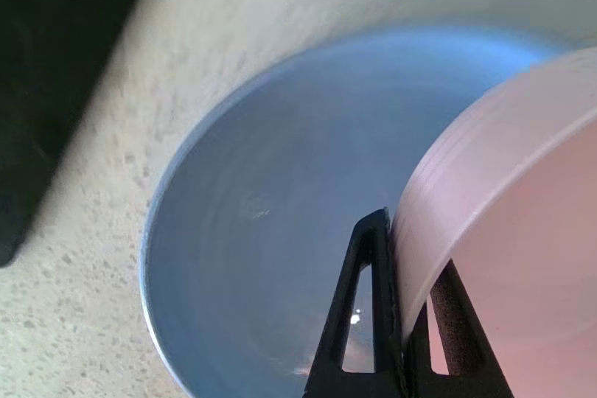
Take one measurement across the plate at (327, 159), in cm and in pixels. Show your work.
Real size ≈ 16.8 cm
Edge pixels: (176, 380), (415, 31)
Size in pixels = sqrt((415 - 176)^2 + (380 - 31)^2) = 423 px
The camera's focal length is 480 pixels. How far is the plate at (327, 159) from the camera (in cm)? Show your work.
Depth = focal length * real size / size in pixels = 480 * 16.8 / 423 = 19.1 cm
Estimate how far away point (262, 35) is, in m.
0.162
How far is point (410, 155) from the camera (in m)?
0.184
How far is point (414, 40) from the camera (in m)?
0.156
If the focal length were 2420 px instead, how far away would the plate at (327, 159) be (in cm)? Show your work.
Depth = focal length * real size / size in pixels = 2420 * 16.8 / 423 = 96.1 cm
